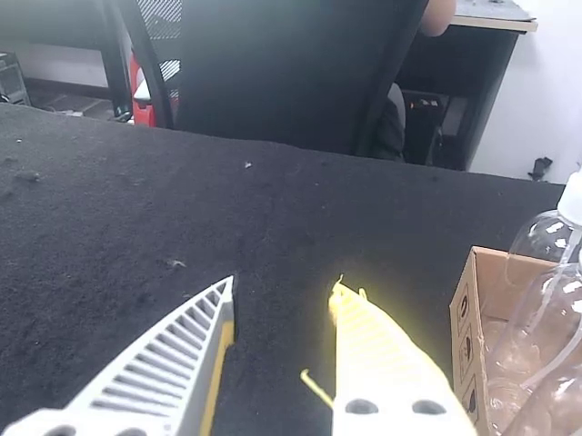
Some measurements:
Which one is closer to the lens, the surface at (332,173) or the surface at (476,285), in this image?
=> The surface at (476,285)
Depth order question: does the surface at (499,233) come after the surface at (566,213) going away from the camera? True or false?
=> True
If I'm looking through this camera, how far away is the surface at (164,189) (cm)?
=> 37.6 cm
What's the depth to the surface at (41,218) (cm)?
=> 33.2 cm
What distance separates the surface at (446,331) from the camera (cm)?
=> 26.6 cm
